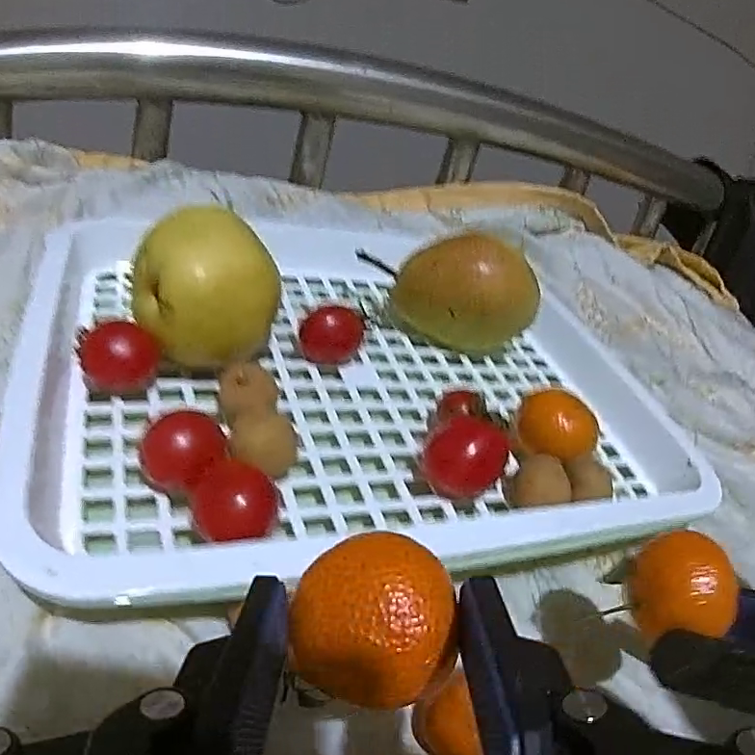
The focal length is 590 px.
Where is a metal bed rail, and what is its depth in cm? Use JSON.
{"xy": [185, 65], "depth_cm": 37.1}
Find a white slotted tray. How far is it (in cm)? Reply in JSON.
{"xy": [110, 583], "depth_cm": 14.6}
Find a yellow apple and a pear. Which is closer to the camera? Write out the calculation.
Yellow apple: pixel (204, 283), depth ≈ 22.2 cm
Pear: pixel (464, 294), depth ≈ 30.1 cm
Comparison: 22.2 < 30.1
Answer: yellow apple
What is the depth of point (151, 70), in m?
0.364
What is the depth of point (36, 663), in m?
0.150
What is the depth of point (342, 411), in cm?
27.0
